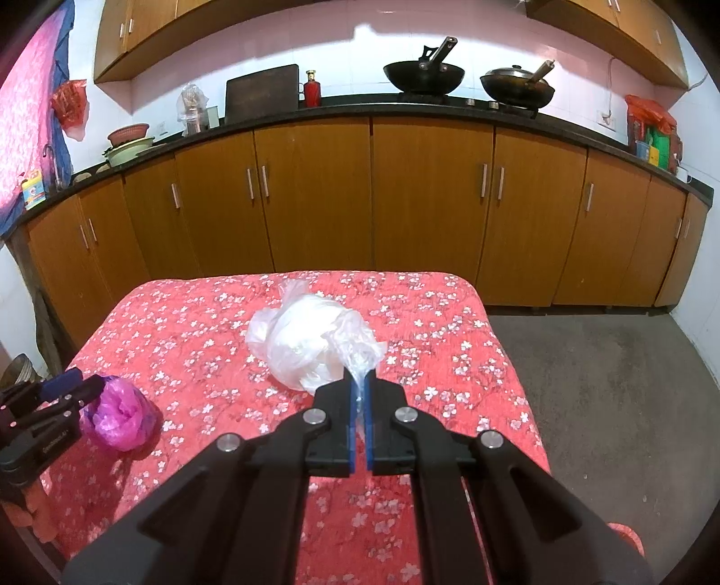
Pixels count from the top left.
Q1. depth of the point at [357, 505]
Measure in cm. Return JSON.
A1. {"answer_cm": 13.8}

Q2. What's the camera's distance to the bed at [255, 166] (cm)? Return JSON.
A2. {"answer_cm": null}

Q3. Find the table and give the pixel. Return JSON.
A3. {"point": [450, 324]}

